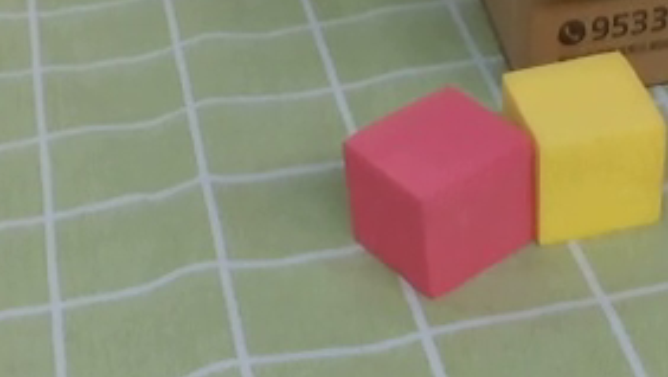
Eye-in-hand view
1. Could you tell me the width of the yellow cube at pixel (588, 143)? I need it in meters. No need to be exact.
About 0.04 m across.
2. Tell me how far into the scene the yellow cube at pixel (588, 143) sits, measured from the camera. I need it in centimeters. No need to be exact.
39 cm or so.
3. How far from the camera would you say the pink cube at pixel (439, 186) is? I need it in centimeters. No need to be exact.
It's roughly 37 cm from the lens.
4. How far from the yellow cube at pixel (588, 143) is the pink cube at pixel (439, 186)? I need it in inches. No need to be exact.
Straight line: 2 in.
